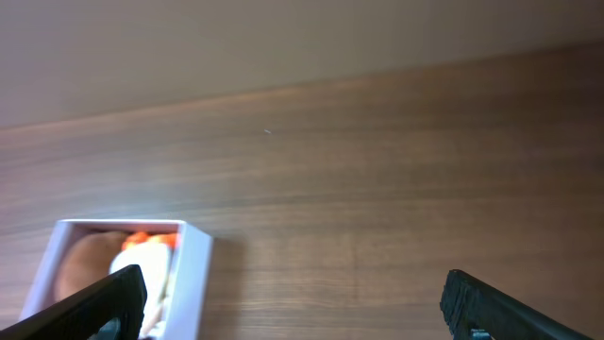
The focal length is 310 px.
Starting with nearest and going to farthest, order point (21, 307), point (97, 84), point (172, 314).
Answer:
point (172, 314)
point (21, 307)
point (97, 84)

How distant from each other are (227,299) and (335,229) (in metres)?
0.184

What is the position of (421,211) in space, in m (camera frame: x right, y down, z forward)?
(0.178, 0.061, 0.444)

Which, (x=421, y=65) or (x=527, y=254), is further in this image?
(x=421, y=65)

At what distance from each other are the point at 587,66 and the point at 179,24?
2.157 ft

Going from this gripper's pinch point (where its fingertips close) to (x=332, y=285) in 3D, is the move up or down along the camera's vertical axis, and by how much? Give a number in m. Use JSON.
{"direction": "down", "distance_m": 0.125}

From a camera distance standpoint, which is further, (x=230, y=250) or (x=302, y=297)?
(x=230, y=250)

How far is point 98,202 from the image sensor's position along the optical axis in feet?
1.760

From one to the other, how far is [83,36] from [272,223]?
403 millimetres

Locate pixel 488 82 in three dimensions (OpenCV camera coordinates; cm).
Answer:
(32.4, -14.7, 51.9)

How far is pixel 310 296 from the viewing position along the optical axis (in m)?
0.418

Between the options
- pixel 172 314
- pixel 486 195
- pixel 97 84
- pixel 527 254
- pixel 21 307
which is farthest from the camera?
pixel 97 84

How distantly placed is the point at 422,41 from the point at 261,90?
0.963ft

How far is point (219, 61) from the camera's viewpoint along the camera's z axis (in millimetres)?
521

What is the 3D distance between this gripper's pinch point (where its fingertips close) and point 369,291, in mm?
352

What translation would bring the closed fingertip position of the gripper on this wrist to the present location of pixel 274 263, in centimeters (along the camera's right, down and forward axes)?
(-3.6, 10.2, 35.0)

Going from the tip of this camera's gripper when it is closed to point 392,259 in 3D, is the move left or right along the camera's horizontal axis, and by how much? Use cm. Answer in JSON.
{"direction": "right", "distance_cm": 12.9}

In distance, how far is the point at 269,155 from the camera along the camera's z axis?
0.525m

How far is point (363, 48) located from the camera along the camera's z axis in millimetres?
506

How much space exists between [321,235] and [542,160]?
34.6 cm

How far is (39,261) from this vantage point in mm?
504

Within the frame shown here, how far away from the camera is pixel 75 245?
41.6 cm

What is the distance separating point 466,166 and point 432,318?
0.225m

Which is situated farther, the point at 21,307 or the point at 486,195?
the point at 21,307

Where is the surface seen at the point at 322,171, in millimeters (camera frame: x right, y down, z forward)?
(37, 4, 496)

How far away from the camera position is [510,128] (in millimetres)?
477

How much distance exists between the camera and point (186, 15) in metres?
0.436
